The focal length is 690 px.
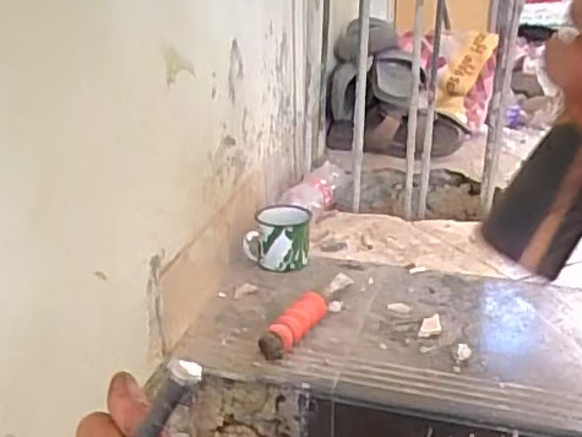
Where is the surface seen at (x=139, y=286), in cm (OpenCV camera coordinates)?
(-14.3, 6.4, 65.5)

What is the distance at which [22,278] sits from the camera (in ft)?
1.533

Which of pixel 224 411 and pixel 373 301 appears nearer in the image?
pixel 224 411

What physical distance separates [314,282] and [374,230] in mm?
212

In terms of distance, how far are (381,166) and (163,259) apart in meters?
0.725

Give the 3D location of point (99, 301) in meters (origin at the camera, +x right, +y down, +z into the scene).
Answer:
(-0.162, 0.070, 0.590)

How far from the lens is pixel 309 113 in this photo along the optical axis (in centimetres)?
123.9

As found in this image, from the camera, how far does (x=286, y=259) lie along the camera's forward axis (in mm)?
915

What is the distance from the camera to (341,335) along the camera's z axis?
764 mm

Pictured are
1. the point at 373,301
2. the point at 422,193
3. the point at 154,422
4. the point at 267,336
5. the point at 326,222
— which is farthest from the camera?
the point at 422,193

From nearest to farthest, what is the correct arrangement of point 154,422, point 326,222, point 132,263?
point 154,422
point 132,263
point 326,222

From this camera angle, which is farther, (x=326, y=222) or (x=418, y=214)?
(x=418, y=214)

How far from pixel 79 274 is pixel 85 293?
2.2 centimetres

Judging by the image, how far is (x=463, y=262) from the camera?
3.093 ft

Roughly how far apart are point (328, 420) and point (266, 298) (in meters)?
0.205

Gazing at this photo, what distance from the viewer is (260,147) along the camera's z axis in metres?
1.013

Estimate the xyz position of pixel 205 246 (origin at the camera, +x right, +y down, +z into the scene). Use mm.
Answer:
(-105, 34, 852)

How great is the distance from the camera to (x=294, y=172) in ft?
3.996

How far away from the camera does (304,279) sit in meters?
0.889

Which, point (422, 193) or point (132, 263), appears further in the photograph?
point (422, 193)

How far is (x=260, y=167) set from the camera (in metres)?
1.019

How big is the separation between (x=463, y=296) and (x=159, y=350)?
0.378 m

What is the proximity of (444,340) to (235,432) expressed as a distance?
0.800 ft
